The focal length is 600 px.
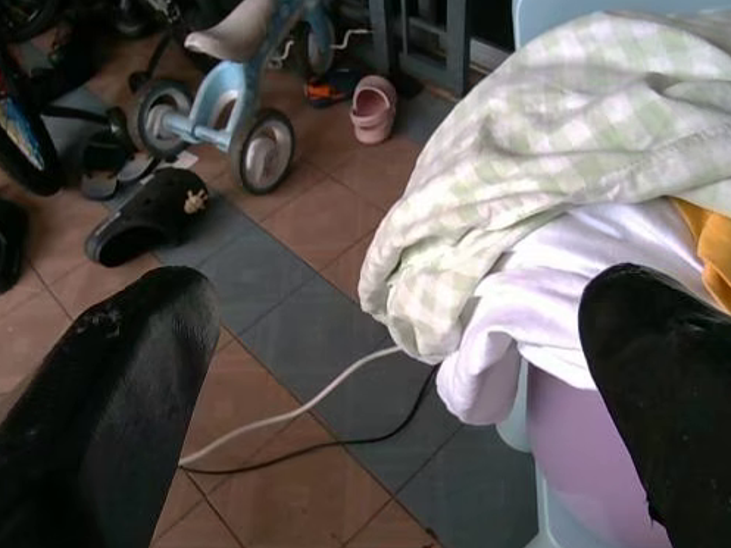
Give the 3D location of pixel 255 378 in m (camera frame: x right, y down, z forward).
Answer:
(-0.178, 0.168, 0.969)

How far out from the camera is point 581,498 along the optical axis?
491 mm

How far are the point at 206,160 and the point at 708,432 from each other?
1.309 metres

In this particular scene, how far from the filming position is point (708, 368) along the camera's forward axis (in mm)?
69

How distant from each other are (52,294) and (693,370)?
1.223 m

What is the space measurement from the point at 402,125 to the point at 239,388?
663mm

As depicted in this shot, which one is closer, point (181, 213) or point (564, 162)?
point (564, 162)

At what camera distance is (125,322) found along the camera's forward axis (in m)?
0.074

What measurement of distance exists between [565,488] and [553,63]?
1.134 feet

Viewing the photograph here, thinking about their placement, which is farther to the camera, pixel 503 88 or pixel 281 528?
pixel 281 528

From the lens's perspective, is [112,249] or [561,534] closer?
[561,534]

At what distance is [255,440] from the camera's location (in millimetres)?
913

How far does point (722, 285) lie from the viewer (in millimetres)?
243

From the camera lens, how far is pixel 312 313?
1024 millimetres

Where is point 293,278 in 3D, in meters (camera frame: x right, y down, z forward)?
(-0.129, 0.007, 1.073)

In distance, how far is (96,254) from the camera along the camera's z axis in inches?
42.98

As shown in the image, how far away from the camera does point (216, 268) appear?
110.8 centimetres

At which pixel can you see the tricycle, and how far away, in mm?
(236, 56), 1130 mm
